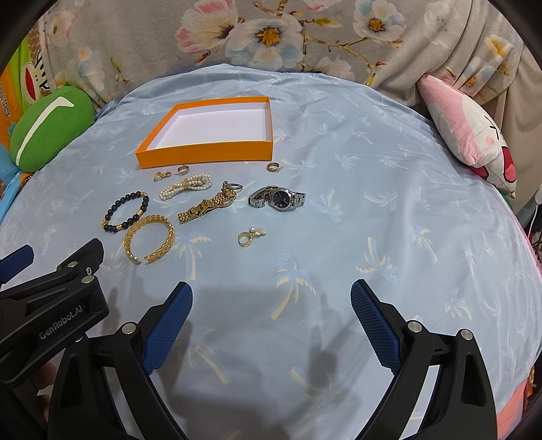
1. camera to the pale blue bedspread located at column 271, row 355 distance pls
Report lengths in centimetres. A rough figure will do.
13 cm
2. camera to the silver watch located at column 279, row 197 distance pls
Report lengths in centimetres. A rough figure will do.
22 cm
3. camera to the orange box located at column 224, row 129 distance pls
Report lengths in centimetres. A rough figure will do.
34 cm
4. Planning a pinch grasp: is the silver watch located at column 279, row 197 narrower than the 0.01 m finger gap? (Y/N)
N
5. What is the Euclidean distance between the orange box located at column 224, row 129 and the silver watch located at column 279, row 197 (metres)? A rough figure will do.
0.21 m
